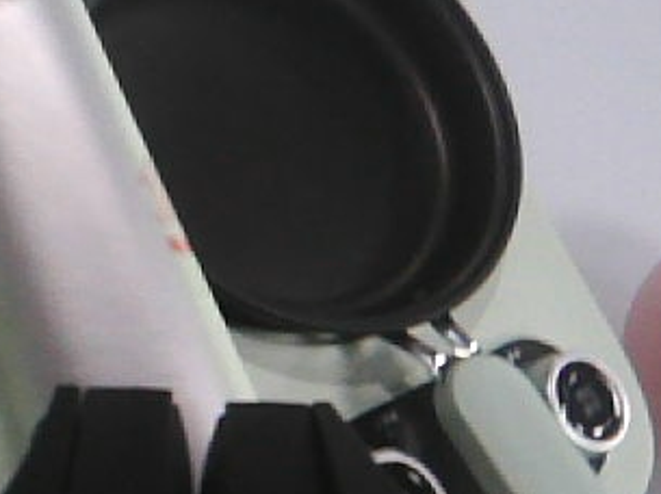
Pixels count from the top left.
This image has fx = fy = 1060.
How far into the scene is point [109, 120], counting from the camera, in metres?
The camera depth at point [109, 120] is 0.167 metres.
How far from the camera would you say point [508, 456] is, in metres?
Seen from the camera, point [508, 456] lies at a depth of 0.293 metres.
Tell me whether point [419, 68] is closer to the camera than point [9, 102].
No
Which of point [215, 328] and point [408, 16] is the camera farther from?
Of point [215, 328] and point [408, 16], the one with the larger depth is point [408, 16].
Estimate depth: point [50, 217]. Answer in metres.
The range from the camera to point [50, 217] is 0.158 metres.
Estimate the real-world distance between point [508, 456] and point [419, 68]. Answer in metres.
Measured in 3D, the distance from point [508, 456] to point [419, 68] is 0.147 metres.
